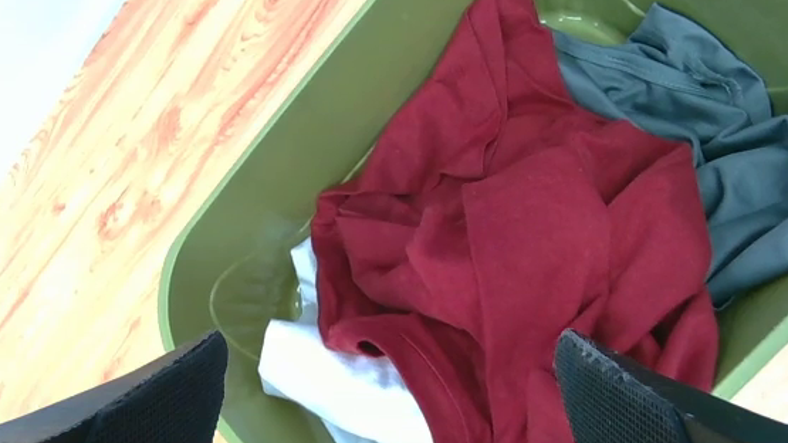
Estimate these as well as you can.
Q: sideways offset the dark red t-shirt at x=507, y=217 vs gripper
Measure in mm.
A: right: 59
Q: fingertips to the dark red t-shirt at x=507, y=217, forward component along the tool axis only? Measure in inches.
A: 4.9
